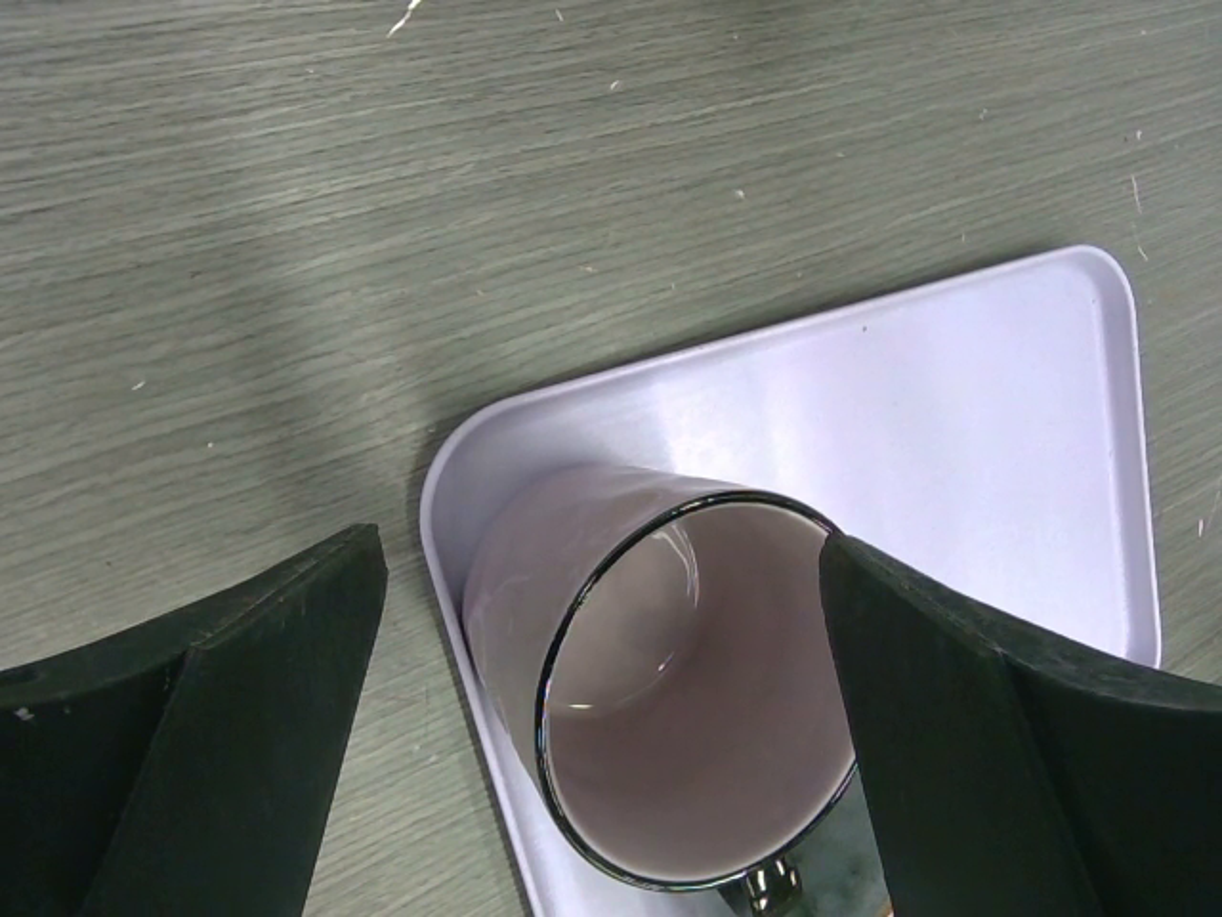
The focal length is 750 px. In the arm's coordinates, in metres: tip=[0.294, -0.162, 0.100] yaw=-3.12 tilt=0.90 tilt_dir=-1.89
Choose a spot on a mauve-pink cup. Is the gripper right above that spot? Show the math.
Mauve-pink cup: at (697, 736)
Where the gripper would land: (587, 541)
Gap right in the image: about 0.055 m
Gap up in the image: about -0.070 m
Image right, in the arm's axes = (cos(yaw), sin(yaw)) = (cos(-3.12), sin(-3.12)) = (-1.000, -0.022)
Image up, in the arm's axes = (-sin(yaw), cos(yaw)) = (0.022, -1.000)
Move = gap right * image right + gap up * image up = 0.055 * (-1.000, -0.022) + (-0.070) * (0.022, -1.000) = (-0.057, 0.069) m
Target = tip + move = (0.294, -0.162) + (-0.057, 0.069) = (0.237, -0.093) m
Length of the move = sqrt((-0.057)^2 + 0.069^2) = 0.089 m
Lined up (within 0.02 m)? 0.089 >= 0.02, so no
